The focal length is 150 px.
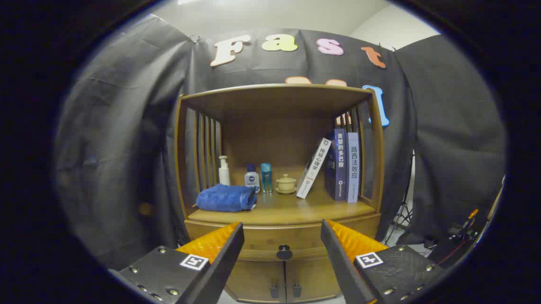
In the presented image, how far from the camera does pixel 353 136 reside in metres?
0.425

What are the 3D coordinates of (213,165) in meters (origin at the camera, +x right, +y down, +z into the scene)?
(-0.228, 0.059, 0.590)

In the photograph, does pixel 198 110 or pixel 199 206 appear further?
pixel 198 110

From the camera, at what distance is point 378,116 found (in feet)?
1.089

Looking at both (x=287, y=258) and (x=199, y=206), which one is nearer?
(x=287, y=258)

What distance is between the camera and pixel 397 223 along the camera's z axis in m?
0.800

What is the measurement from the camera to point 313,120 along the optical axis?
0.684m

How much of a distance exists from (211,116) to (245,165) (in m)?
0.286

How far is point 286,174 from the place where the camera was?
616 mm

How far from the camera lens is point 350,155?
424 millimetres

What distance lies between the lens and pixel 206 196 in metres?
0.412

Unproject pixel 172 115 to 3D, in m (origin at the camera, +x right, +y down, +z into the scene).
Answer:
(-0.571, -0.252, 0.743)

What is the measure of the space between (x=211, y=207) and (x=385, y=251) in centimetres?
44.0

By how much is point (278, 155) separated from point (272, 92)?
35.2 centimetres

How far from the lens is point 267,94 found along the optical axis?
417 mm

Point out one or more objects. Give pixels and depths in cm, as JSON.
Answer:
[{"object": "white pump bottle", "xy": [223, 171], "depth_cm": 58.7}, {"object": "countertop", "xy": [285, 210], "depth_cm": 41.6}, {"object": "small dark-capped bottle", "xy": [252, 178], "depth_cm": 61.3}, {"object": "drawer knob", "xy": [284, 251], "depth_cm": 29.0}, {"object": "white book", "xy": [313, 168], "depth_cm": 50.9}, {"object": "folded blue towel", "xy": [227, 198], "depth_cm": 40.4}]

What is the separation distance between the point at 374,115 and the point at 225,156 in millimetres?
538

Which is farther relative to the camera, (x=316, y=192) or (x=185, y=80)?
(x=185, y=80)
